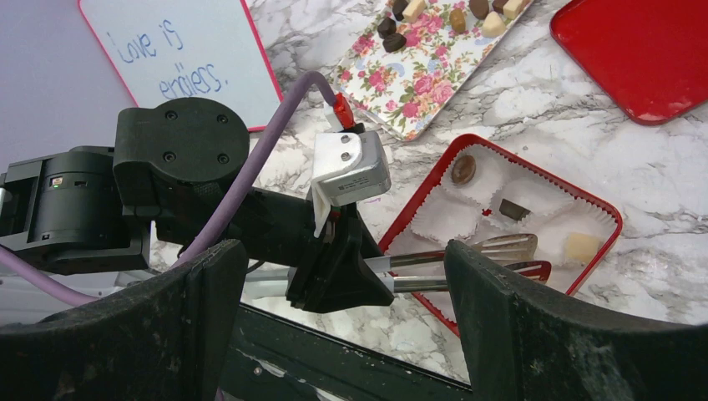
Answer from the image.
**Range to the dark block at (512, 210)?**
390 mm

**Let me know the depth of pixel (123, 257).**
232 mm

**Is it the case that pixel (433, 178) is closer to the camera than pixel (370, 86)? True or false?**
True

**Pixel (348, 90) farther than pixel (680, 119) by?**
236 mm

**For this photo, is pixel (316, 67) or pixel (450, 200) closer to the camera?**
Pixel (450, 200)

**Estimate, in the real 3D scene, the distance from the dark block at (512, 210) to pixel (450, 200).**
76 mm

